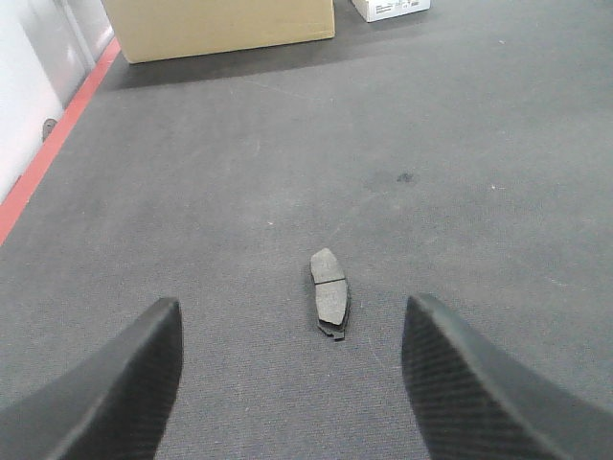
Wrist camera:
Q1. Estimate, in the real 3D scene, the distance from pixel 76,185 to pixel 563,363.
[1] 107.0 cm
[2] 66.0 cm
A1. [2]

Q2. Pixel 411,182 is how far from the camera?
[1] 471.7 cm
[2] 60.8 cm
[3] 120.4 cm
[4] 238.3 cm
A2. [2]

Q3. Give me the range from the camera to pixel 285,328.
[1] 23.0 cm
[2] 46.9 cm
A3. [2]

Q4. Estimate the camera's range to pixel 563,363.
[1] 40.1 cm
[2] 119.6 cm
[3] 69.3 cm
A4. [1]

Q5. Pixel 314,334 is how far from the camera?
[1] 23.8 cm
[2] 45.8 cm
A5. [2]

